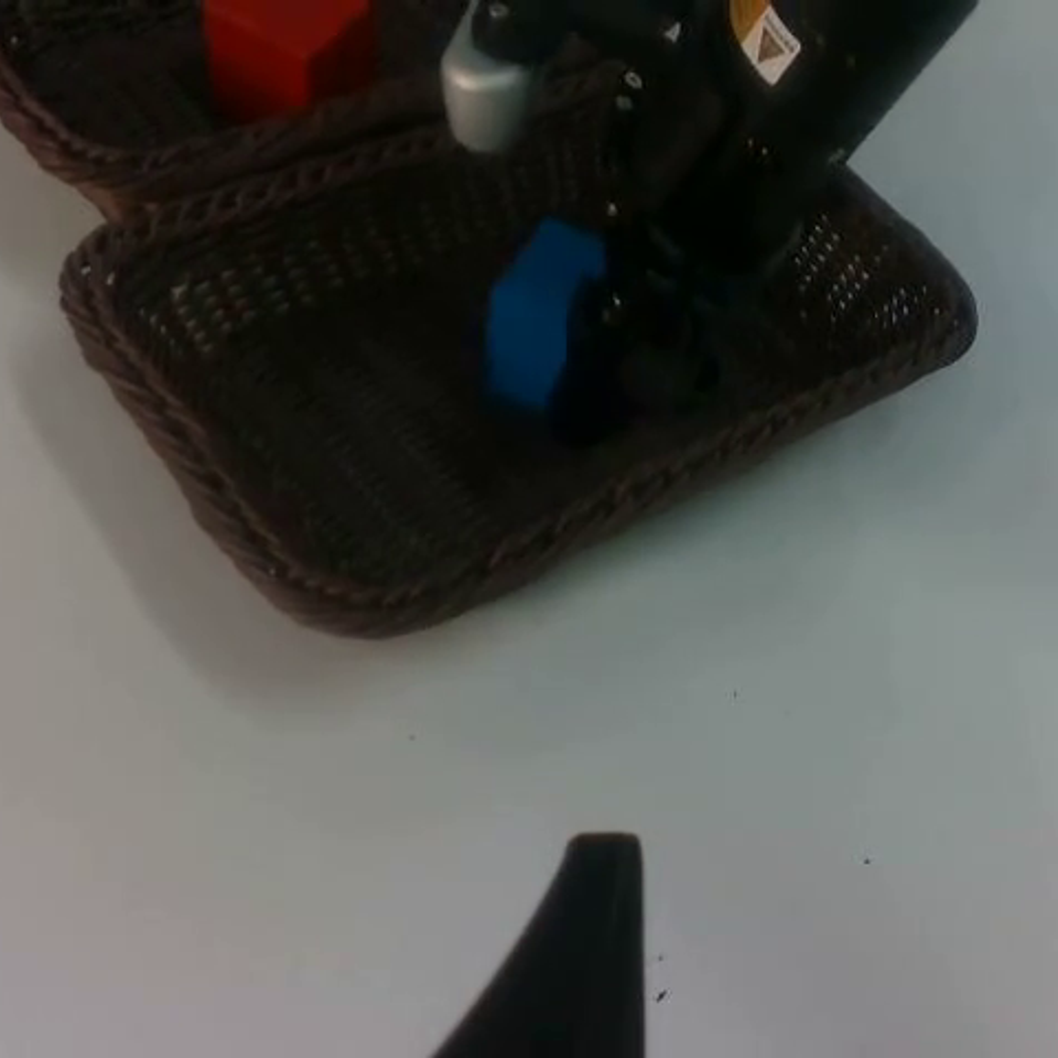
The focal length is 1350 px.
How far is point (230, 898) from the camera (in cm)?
40.0
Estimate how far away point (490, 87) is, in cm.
36.6
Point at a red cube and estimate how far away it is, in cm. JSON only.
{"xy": [281, 54], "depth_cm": 53.5}
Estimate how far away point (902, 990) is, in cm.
41.5
